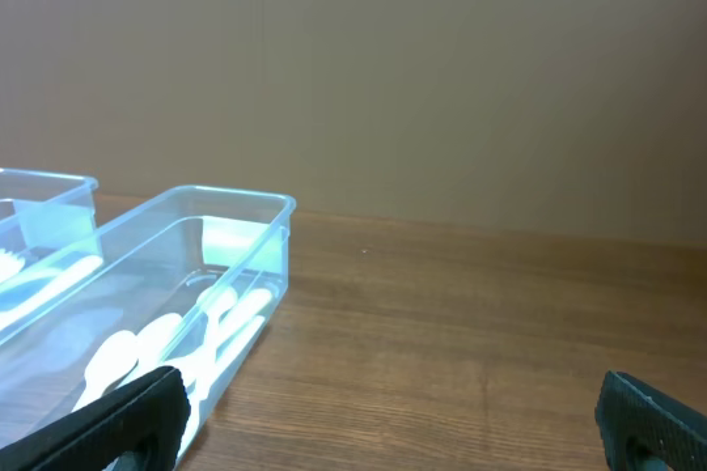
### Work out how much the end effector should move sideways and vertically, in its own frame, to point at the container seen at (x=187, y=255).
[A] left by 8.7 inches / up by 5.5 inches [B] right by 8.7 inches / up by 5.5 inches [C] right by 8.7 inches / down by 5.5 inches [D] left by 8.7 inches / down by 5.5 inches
D

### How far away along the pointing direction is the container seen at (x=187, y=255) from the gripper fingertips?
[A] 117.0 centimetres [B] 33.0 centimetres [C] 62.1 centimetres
B

